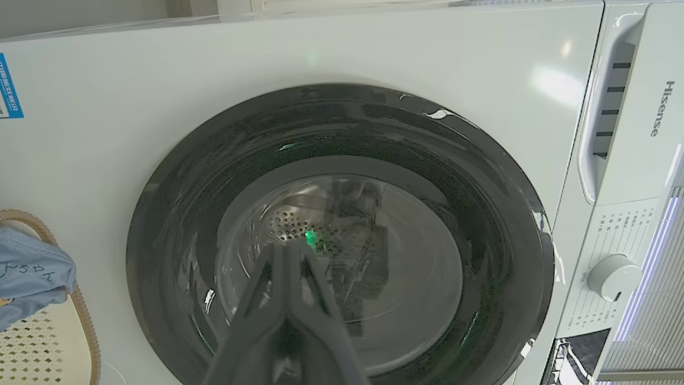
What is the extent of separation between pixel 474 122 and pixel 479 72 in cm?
4.6

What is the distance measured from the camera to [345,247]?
0.50 meters

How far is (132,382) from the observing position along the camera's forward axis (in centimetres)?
57.8

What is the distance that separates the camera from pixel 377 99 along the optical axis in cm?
35.8

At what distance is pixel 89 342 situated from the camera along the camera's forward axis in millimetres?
487

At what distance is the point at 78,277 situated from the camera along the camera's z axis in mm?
479

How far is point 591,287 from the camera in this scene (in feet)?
1.67

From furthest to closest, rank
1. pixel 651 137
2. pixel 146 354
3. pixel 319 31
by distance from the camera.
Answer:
pixel 146 354 → pixel 651 137 → pixel 319 31

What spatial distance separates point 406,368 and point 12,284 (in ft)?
1.48

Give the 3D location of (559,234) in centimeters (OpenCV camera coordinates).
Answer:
(23.3, 4.5, 46.7)

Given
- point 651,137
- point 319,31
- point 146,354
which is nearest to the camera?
point 319,31

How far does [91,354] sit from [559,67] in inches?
23.98

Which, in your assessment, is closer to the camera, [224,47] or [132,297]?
[224,47]

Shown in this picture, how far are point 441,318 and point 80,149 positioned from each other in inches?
17.68

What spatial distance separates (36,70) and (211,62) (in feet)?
0.57

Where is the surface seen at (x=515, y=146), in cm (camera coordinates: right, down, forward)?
(16.5, -4.4, 41.1)

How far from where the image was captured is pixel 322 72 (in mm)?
367

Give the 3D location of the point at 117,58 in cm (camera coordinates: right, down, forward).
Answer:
(-20.7, -12.4, 35.4)

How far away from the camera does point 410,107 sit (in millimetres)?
362

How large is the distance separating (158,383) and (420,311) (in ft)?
1.28

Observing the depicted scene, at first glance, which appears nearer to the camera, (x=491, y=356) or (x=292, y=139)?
(x=292, y=139)

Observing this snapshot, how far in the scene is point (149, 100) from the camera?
373 millimetres
